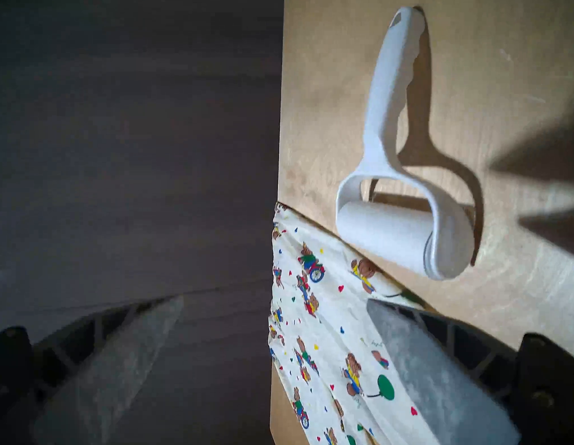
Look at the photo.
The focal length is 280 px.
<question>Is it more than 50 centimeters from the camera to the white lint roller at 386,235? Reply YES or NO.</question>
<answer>NO</answer>
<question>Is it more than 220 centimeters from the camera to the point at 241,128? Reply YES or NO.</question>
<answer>NO</answer>
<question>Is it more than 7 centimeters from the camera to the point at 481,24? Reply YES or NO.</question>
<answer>YES</answer>
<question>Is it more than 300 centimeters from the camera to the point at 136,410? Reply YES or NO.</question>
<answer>NO</answer>
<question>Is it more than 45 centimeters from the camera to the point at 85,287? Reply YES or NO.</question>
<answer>YES</answer>
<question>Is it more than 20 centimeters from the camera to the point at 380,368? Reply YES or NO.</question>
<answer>YES</answer>
